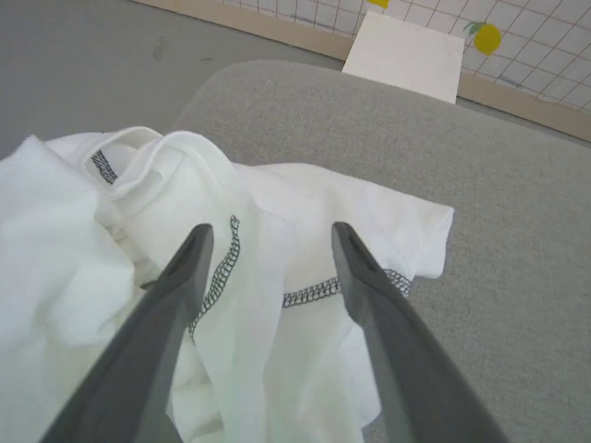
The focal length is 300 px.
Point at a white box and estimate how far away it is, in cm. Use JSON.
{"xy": [403, 55], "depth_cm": 65.0}
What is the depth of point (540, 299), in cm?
19.8
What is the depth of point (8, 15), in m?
1.03
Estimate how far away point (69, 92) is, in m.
0.85
